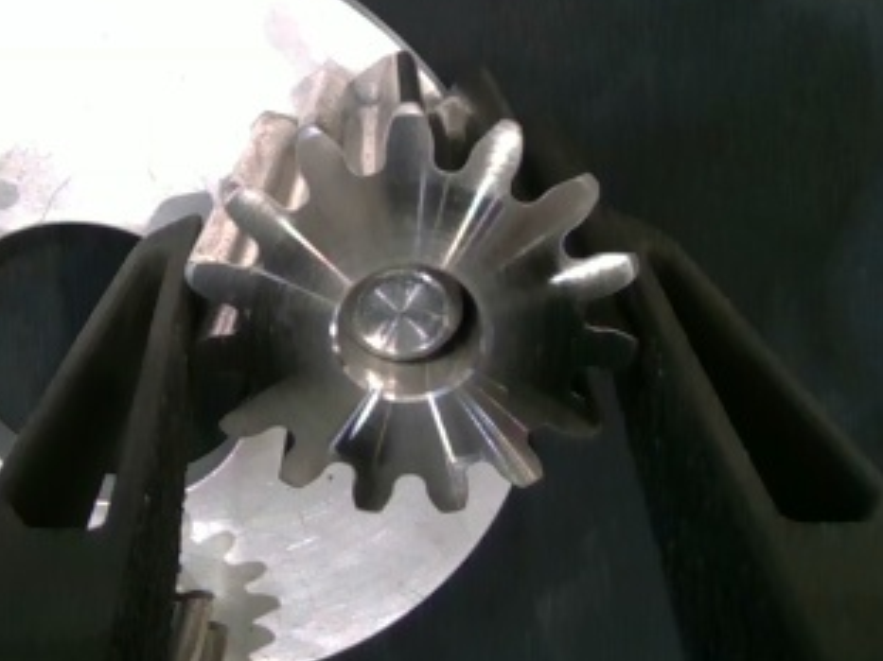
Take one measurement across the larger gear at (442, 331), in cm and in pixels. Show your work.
True size ~ 4.6 cm
Opposite edges: (238, 191), (584, 429)
Size in the image = sqrt((584 - 238)**2 + (429 - 191)**2) = 420 px
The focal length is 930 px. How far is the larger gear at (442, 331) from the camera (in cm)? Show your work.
Distance from the camera = focal length * true size / size in the image = 930 * 4.6 / 420 = 10.2 cm
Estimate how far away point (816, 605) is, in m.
0.069
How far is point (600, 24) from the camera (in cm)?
12.1
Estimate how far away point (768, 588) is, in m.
0.072
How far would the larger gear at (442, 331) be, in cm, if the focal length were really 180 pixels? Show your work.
Distance from the camera = focal length * true size / size in the image = 180 * 4.6 / 420 = 2.0 cm
